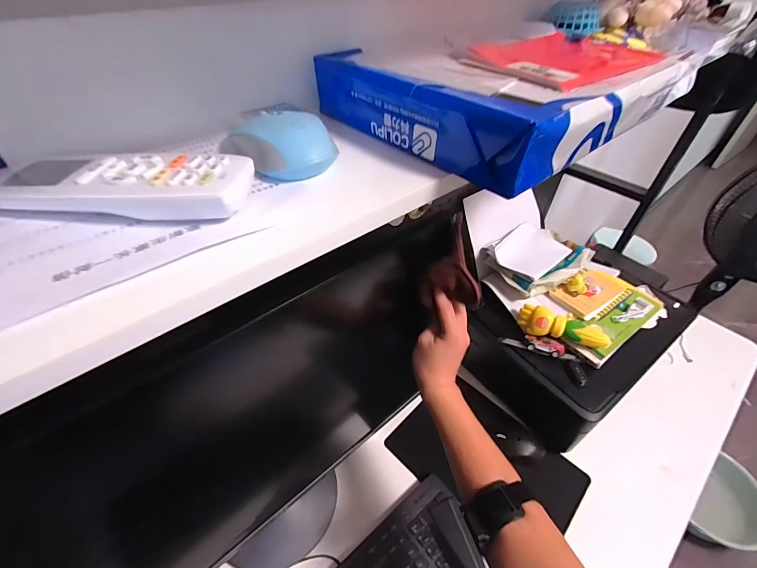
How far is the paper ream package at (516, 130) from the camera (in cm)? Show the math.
Opposite edges: (312, 61), (717, 38)
True size: about 39.1 cm
Size in the image = sqrt((717 - 312)^2 + (61 - 38)^2) = 406 px
Focal length: about 350 px
Depth = focal length * true size / size in the image = 350 * 39.1 / 406 = 33.7 cm
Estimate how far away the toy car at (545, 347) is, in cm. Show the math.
Opposite edges: (525, 339), (565, 349)
True size: about 7.0 cm
Size in the image = sqrt((565 - 525)^2 + (349 - 339)^2) = 41 px
Depth = focal length * true size / size in the image = 350 * 7.0 / 41 = 59.8 cm
